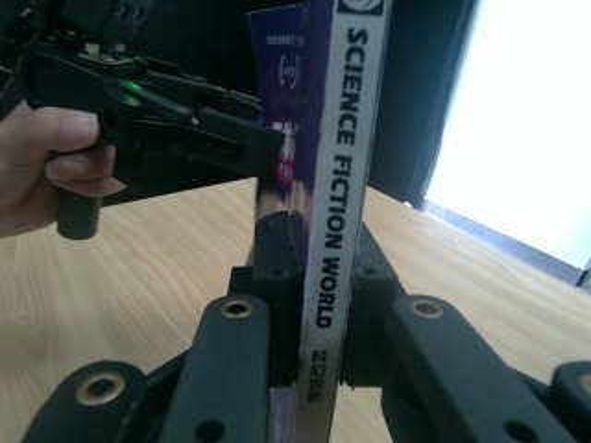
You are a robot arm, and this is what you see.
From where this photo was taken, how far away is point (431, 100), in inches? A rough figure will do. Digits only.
56

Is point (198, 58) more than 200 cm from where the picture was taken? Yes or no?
No.

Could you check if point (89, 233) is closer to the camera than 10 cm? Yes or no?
No.

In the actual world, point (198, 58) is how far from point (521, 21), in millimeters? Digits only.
1232

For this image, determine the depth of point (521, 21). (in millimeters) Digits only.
1561

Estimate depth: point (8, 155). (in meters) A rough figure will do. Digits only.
0.19

